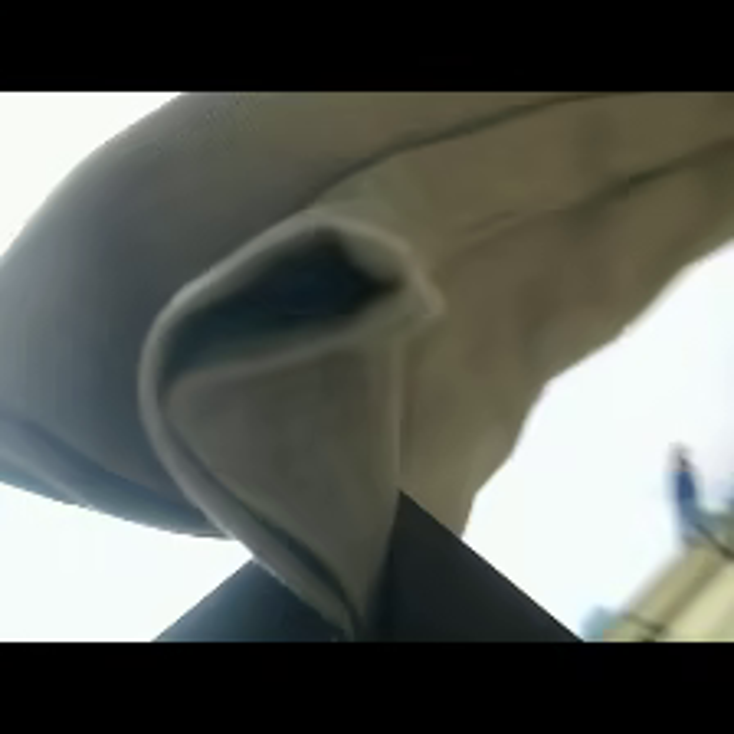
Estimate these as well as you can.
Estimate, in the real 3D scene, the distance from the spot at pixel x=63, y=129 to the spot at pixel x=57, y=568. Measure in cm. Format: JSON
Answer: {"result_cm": 12.6}
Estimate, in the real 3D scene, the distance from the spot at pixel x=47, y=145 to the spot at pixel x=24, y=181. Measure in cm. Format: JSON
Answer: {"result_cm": 1.2}
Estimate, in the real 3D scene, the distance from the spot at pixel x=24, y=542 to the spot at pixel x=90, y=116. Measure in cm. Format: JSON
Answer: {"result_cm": 12.2}
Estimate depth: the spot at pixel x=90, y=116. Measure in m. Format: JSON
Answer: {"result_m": 0.222}
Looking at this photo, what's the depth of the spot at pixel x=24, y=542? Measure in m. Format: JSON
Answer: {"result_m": 0.224}
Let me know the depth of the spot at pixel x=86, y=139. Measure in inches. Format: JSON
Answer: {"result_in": 8.7}
